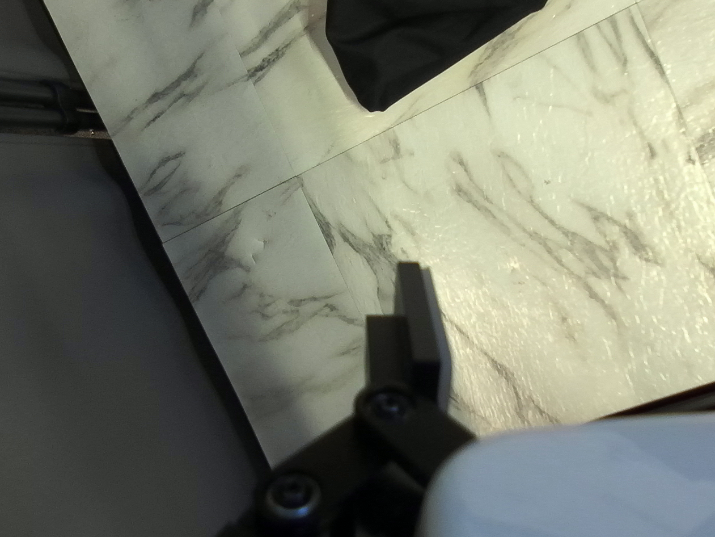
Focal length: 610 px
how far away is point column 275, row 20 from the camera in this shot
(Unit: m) about 0.552 metres
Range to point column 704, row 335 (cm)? about 51.4 centimetres
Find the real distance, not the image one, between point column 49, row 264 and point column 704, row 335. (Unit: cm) about 53.7 centimetres
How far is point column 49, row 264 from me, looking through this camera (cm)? about 50.1 centimetres
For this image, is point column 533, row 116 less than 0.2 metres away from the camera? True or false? false
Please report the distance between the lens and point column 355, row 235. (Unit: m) about 0.567 metres
